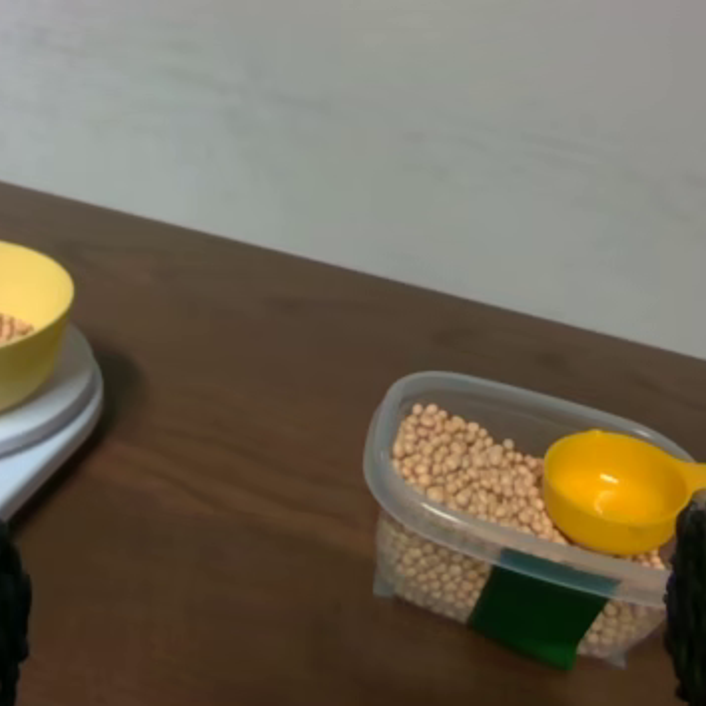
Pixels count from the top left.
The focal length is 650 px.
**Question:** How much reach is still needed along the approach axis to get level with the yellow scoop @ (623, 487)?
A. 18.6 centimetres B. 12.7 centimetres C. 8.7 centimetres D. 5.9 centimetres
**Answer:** A. 18.6 centimetres

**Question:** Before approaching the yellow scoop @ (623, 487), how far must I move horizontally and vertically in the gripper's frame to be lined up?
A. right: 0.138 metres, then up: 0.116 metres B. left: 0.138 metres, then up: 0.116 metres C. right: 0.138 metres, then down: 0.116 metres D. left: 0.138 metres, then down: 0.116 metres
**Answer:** C. right: 0.138 metres, then down: 0.116 metres

